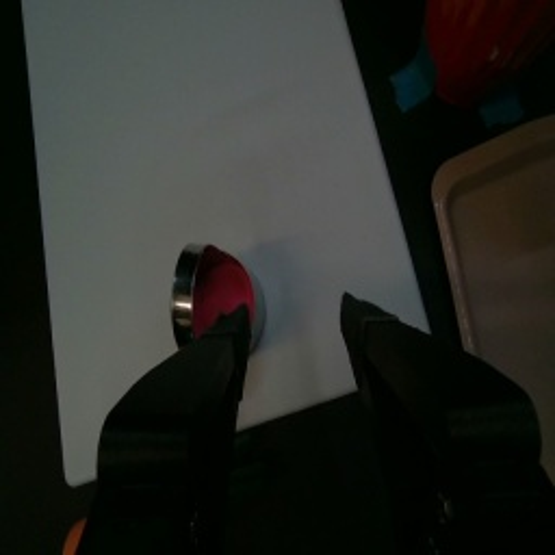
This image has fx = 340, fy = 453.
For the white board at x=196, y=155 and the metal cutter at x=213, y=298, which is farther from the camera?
My answer is the white board.
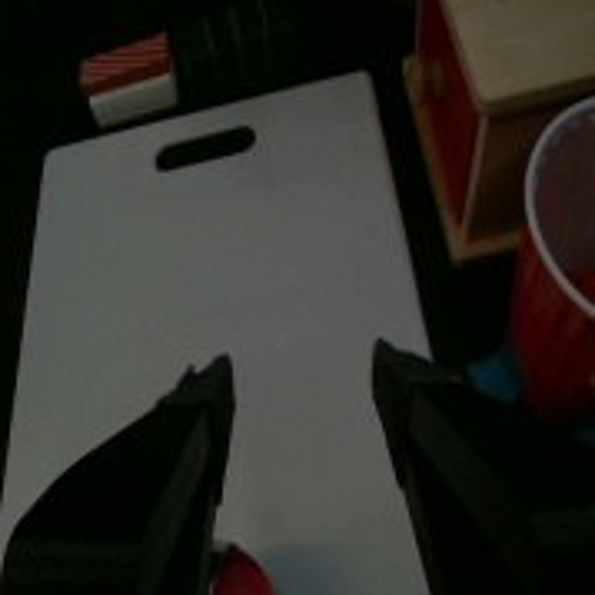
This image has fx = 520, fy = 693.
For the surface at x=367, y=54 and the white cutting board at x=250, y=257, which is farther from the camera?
My answer is the surface at x=367, y=54.
